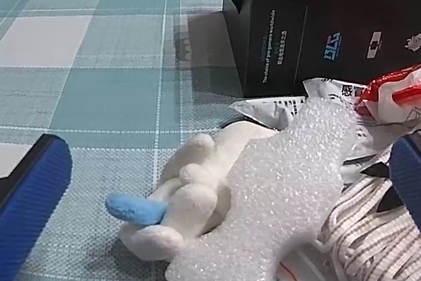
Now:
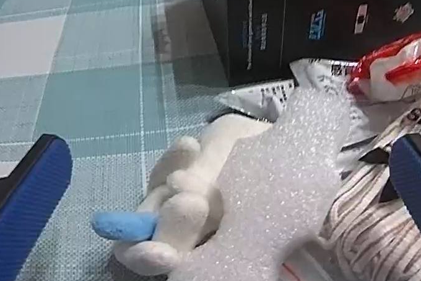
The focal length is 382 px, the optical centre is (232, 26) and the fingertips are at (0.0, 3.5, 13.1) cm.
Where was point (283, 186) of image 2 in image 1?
[289, 186]
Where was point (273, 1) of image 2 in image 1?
[294, 20]
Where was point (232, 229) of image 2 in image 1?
[237, 221]
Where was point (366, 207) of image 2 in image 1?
[364, 215]
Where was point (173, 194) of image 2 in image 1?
[185, 184]
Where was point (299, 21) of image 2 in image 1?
[316, 41]
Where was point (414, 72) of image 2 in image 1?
[420, 95]
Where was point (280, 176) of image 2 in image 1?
[287, 176]
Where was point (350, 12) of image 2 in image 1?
[365, 38]
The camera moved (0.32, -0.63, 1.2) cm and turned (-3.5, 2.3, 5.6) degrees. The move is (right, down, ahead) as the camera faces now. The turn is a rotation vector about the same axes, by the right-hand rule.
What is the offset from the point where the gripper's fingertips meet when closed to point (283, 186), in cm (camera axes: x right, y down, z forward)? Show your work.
Same point in image 1: (289, 186)
Lens distortion: significant, but it mostly cancels in the depth
With the camera's turn undone = (289, 186) rotated by (3.5, -2.3, -5.6) degrees = (286, 153)
Parallax in y = 153 - 186 = -33 px
Pixels from centre = 153 - 26 = 127 px
Depth = (focal length * move down - pixels from centre * move ahead) / parallax = (382 * (-0.63) - 127 * 1.2) / (-33) = (-240.66 - 152.4) / (-33) = -393.06 / (-33) = 11.9 cm
Right of the camera ~ 1.7 cm
Down from the camera ~ 5.4 cm
Offset = (right, down, depth) - fingertips = (1.7, 5.4, 11.9) - (0.0, 3.5, 13.1) = (1.7, 1.9, -1.2) cm
Is that point where the fingertips would close? maybe
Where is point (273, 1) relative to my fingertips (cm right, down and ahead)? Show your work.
Same point in image 1: (294, 20)
Lens distortion: small
With the camera's turn undone = (294, 20) rotated by (3.5, -2.3, -5.6) degrees = (277, -9)
Parallax in y = -9 - 1 = -10 px
Pixels from centre = -9 - 26 = -35 px
Depth = (focal length * move down - pixels from centre * move ahead) / parallax = (382 * (-0.63) - (-35) * 1.2) / (-10) = (-240.66 - (-42)) / (-10) = -198.66 / (-10) = 19.9 cm
Right of the camera = (x - centre x) * depth / focal length = (273 - 232) * 19.9 / 382 = 2.1 cm
Down from the camera = (y - centre y) * depth / focal length = (1 - 26) * 19.9 / 382 = -1.3 cm
Offset = (right, down, depth) - fingertips = (2.1, -1.3, 19.9) - (0.0, 3.5, 13.1) = (2.1, -4.8, 6.8) cm
Is that point where the fingertips would close? no
